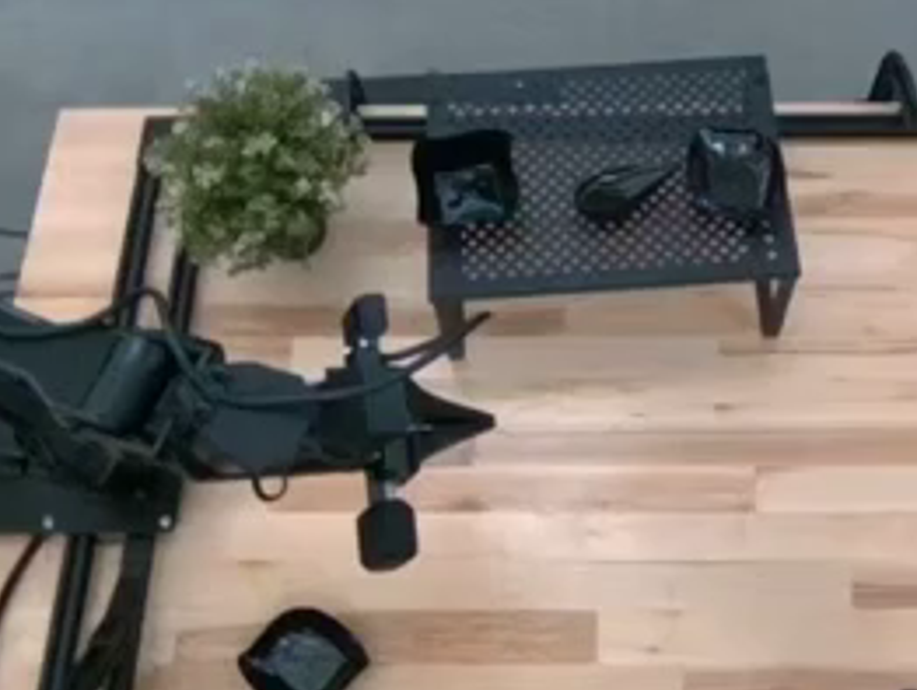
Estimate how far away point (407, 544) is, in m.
0.719
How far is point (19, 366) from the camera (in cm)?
67.9
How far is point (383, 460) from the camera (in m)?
0.747
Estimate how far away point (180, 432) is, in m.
0.669
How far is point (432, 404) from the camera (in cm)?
77.5
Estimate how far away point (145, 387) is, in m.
0.687
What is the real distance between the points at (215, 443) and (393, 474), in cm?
14.7
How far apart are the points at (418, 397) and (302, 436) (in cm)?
8.3
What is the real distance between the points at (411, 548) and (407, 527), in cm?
1.4
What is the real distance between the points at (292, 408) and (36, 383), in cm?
16.6
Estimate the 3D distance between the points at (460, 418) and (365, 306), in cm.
10.5
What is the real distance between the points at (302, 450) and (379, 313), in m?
0.107
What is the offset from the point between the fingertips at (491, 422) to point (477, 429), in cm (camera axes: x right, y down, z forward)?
-0.8, 0.3, -1.5
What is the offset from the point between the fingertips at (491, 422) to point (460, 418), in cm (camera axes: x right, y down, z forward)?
-2.1, -0.4, -1.0
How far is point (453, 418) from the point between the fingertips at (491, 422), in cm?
2.9
